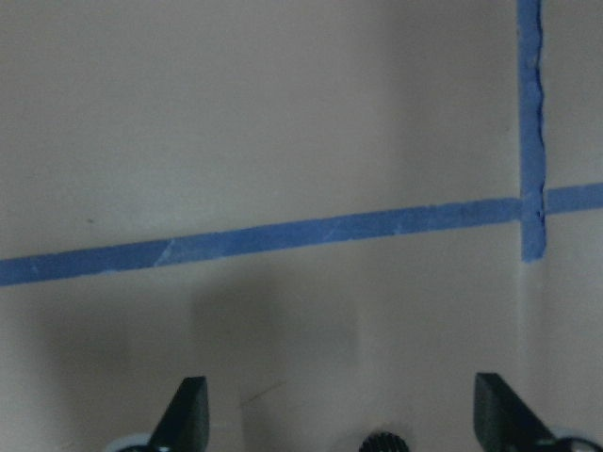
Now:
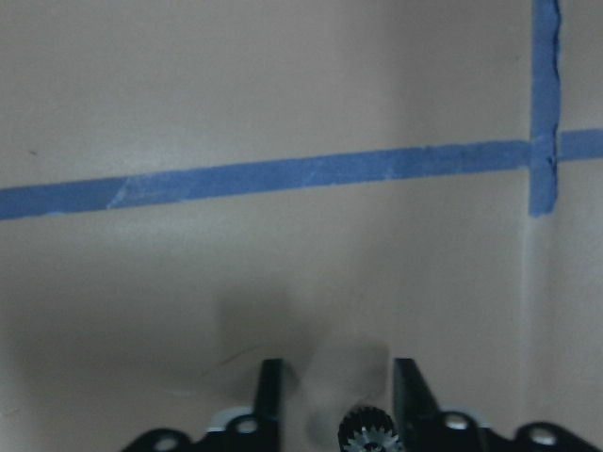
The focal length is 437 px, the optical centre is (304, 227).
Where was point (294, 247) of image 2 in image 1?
[316, 294]
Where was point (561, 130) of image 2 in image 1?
[547, 188]
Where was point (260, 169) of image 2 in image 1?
[286, 229]
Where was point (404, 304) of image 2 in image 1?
[414, 342]
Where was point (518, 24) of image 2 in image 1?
[507, 100]
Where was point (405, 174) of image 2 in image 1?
[412, 229]
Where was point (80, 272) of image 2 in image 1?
[130, 321]
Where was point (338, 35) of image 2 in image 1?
[352, 114]
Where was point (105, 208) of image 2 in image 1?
[152, 266]
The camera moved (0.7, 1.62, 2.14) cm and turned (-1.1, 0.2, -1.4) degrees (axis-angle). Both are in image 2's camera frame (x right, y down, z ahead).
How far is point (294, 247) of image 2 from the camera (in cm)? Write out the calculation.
Same point in image 1: (316, 294)
Lens distortion: small
With the camera's turn undone = (316, 294) rotated by (1.1, -0.2, 1.4) degrees = (313, 286)
Disparity in y = 286 - 247 = 39 px
Pixels from centre = 286 - 227 = 59 px
Depth = (focal length * move down - pixels from centre * move ahead) / disparity = (437 * 1.62 - 59 * 2.14) / 39 = (707.94 - 126.26) / 39 = 581.68 / 39 = 14.9 cm
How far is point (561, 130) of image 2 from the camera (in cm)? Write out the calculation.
Same point in image 1: (547, 188)
Lens distortion: small
With the camera's turn undone = (547, 188) rotated by (1.1, -0.2, 1.4) degrees = (546, 186)
Disparity in y = 186 - 130 = 56 px
Pixels from centre = 186 - 227 = -41 px
Depth = (focal length * move down - pixels from centre * move ahead) / disparity = (437 * 1.62 - (-41) * 2.14) / 56 = (707.94 - (-87.74)) / 56 = 795.68 / 56 = 14.2 cm
